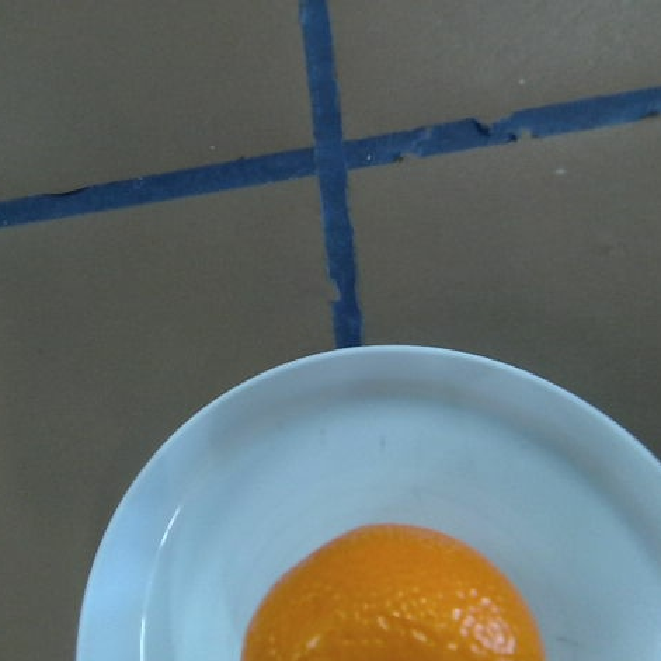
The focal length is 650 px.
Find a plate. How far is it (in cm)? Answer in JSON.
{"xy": [404, 434], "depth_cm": 19.9}
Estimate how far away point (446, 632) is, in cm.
15.5
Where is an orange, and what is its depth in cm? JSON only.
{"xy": [393, 604], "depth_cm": 15.8}
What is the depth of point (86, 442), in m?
0.223
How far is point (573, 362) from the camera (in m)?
0.195
